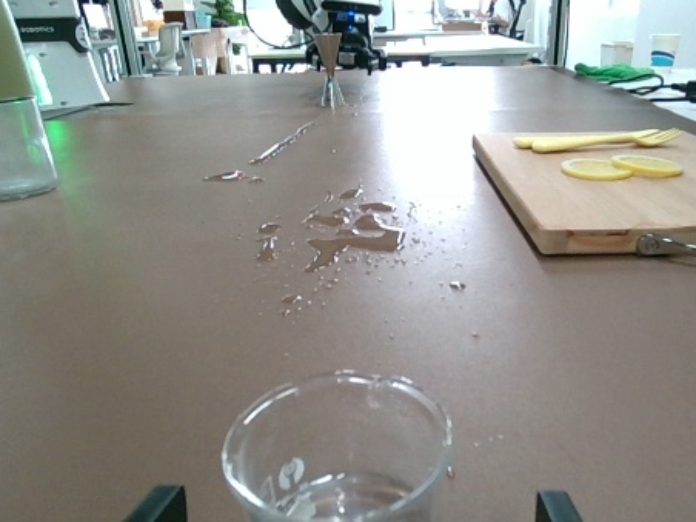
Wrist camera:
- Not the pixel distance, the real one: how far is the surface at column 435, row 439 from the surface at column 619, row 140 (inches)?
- 18.4 in.
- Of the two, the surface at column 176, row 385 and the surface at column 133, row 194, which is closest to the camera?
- The surface at column 176, row 385.
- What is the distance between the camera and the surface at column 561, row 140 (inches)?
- 22.3 in.
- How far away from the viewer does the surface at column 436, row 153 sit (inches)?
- 26.0 in.
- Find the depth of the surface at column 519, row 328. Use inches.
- 11.2 in.
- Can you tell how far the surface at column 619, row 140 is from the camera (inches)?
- 22.5 in.
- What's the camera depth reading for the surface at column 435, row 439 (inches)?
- 8.4 in.
